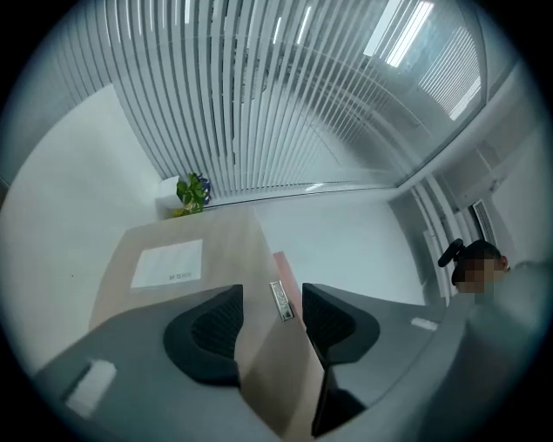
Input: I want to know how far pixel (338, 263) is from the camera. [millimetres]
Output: about 870 millimetres
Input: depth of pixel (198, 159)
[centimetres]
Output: about 34.2 centimetres
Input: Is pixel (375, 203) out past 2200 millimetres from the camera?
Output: no
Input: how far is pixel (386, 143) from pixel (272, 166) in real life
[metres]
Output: about 0.554 metres
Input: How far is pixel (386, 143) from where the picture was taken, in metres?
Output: about 0.453 metres
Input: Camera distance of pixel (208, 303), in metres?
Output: about 0.064 metres
